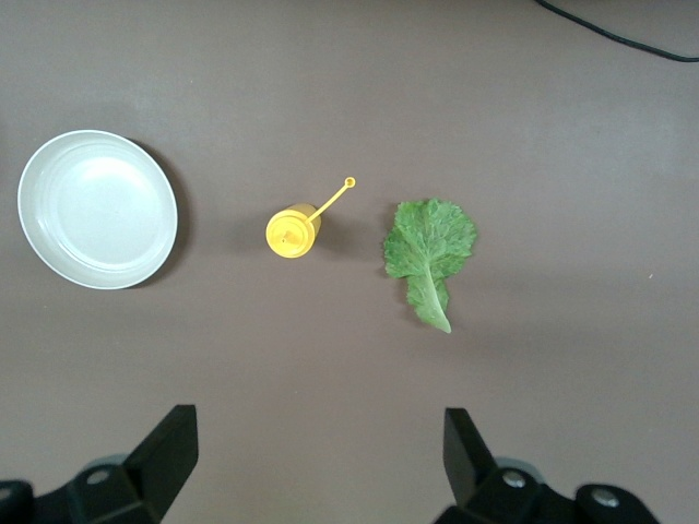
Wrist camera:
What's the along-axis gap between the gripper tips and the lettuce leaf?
15.0 in
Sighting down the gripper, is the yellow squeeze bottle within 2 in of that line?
no
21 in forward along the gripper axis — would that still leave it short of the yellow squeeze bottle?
no
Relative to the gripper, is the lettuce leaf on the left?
no
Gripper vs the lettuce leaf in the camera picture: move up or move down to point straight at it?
up
